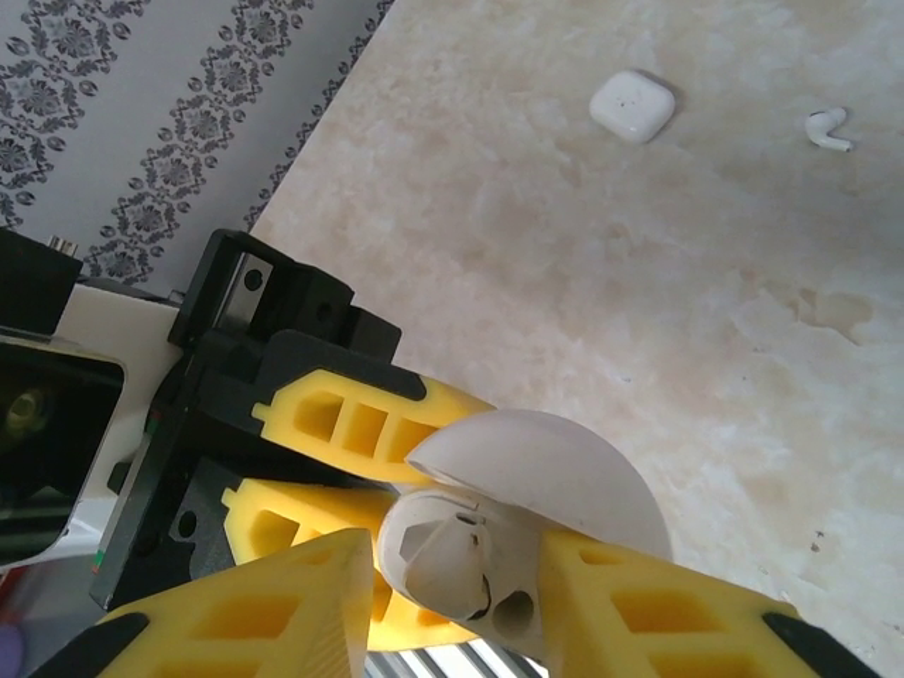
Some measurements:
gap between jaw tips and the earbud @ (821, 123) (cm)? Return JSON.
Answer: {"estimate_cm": 39.4}
